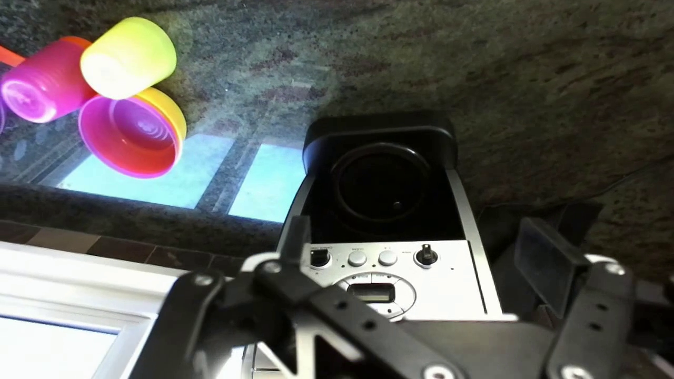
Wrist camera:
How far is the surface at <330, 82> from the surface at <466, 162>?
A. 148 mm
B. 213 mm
B
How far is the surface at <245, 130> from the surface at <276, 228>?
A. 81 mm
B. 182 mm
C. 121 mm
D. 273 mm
B
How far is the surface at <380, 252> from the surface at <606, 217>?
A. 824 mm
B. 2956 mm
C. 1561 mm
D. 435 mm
D
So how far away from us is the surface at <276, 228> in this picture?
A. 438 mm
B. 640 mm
B
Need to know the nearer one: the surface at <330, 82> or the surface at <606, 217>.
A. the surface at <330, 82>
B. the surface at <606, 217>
A
